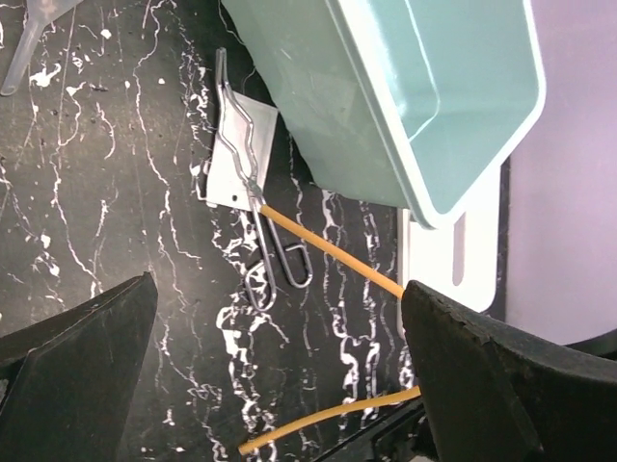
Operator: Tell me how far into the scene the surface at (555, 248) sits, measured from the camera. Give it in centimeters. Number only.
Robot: 69.3
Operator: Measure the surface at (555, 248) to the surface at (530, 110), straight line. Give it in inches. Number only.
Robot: 14.9
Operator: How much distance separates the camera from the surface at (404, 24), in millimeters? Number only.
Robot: 437
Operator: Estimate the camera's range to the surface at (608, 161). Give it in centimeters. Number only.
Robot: 61.9
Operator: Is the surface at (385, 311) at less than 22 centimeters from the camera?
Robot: nope
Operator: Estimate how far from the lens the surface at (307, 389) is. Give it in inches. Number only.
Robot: 17.9
